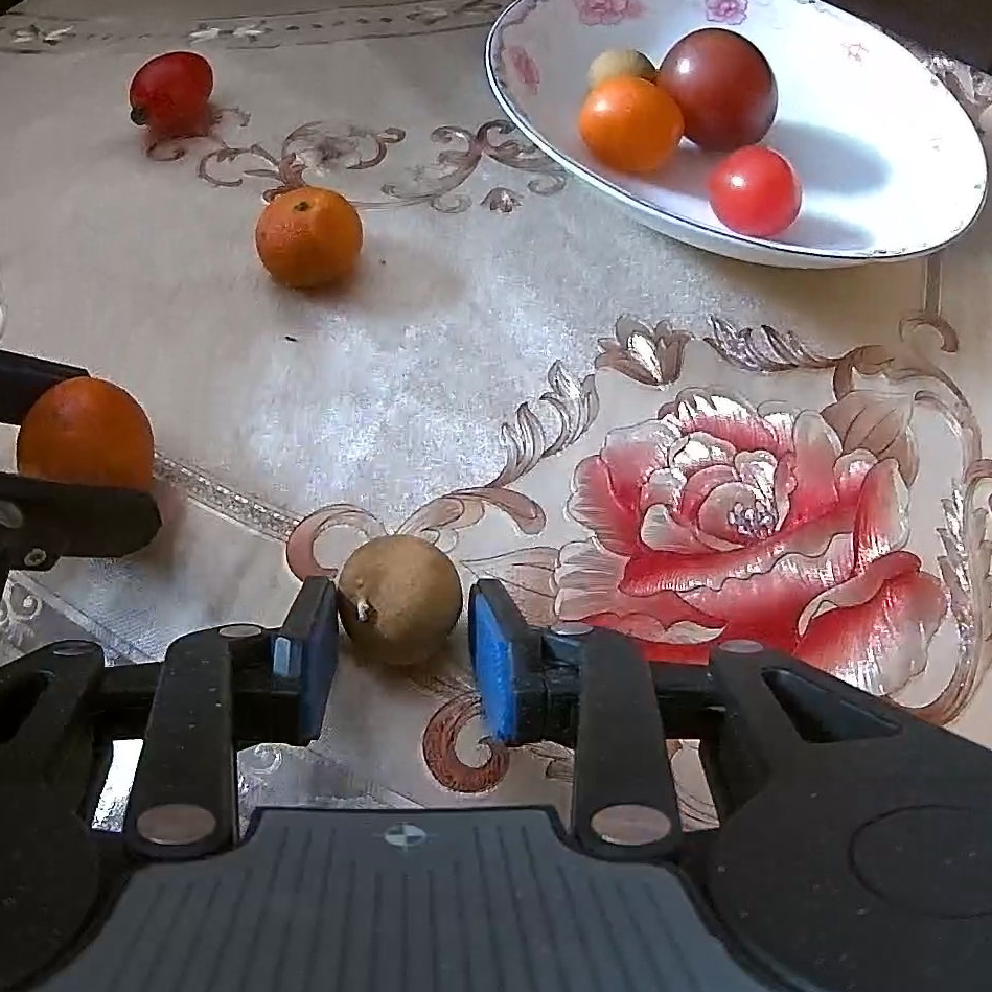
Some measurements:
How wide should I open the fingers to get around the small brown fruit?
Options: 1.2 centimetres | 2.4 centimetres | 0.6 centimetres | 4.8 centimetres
2.4 centimetres

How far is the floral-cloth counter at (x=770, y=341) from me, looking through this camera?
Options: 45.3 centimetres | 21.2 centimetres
21.2 centimetres

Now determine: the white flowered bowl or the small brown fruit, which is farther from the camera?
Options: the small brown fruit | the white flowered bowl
the white flowered bowl

